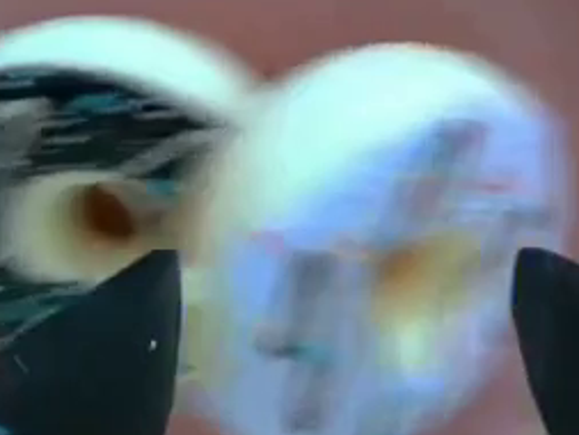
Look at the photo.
Of the two, pixel (60, 140) and pixel (19, 358), which one is farther back?
Pixel (60, 140)
Looking at this photo, is pixel (445, 362) farther from the camera than pixel (566, 67)? Answer yes or no.
No
I want to know how far pixel (26, 275) is from the camera. In cm, please.
About 16.2 centimeters
Please tell me the depth of pixel (390, 358) as seen from the camera. In cm, please.
About 12.2 centimeters
Please tell me the depth of pixel (143, 88) as seen from the camera. In cm, please.
About 13.7 centimeters
